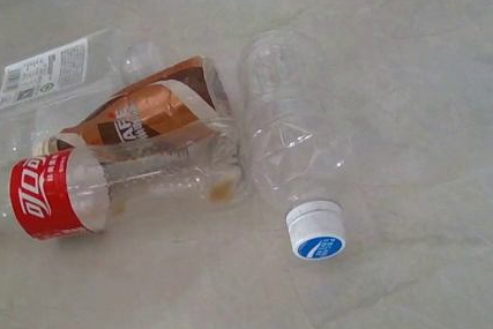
The physical width of the white-labelled bottle seen at 300,155 comes out to 2.5 in.
Relative to the camera, the white label sits at a depth of 15.4 in.
The 3D distance between the white label seen at 59,68 and the white-labelled bottle seen at 300,155 comes to 9.6 in.
